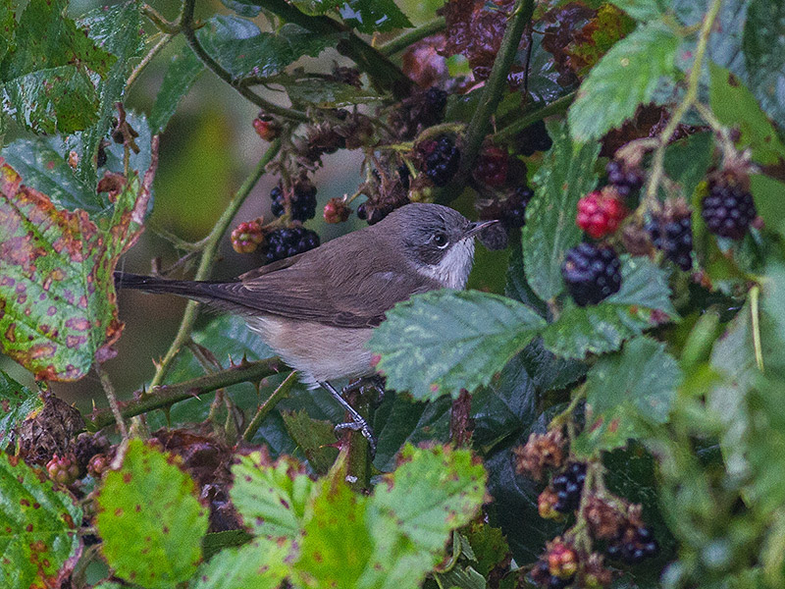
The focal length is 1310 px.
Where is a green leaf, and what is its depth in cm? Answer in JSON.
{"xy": [555, 210], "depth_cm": 44.1}
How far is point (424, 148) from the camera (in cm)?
62.6
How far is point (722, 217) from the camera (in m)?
0.382
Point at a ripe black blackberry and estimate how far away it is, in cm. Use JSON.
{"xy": [673, 233], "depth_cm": 39.5}
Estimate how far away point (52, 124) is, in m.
0.556
